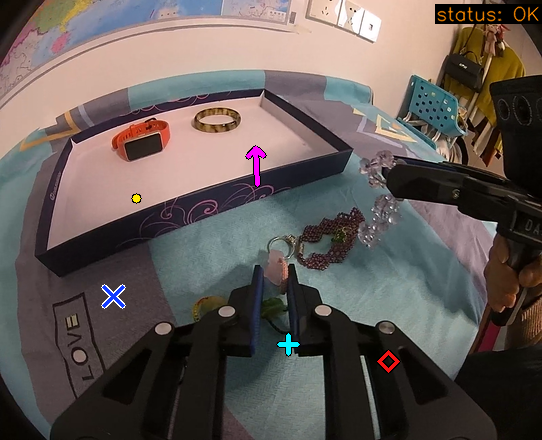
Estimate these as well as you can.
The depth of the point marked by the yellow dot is 0.150m.
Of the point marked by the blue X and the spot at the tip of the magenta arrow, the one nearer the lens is the point marked by the blue X.
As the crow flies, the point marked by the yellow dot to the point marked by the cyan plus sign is 0.162m.
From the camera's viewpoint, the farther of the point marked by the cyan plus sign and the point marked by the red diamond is the point marked by the cyan plus sign.
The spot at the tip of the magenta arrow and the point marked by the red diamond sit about 0.216m from each other.
